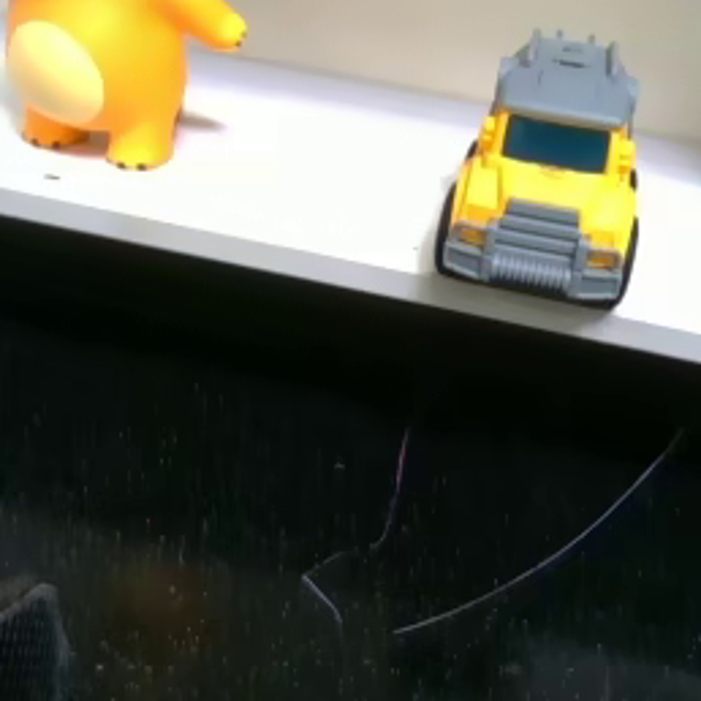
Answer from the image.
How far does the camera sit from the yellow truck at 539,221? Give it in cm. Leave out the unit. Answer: 26.3
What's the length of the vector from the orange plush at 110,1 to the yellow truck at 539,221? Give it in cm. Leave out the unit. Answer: 17.3
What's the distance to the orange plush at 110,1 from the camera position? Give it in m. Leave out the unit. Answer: 0.306
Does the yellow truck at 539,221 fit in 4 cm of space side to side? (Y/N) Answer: N
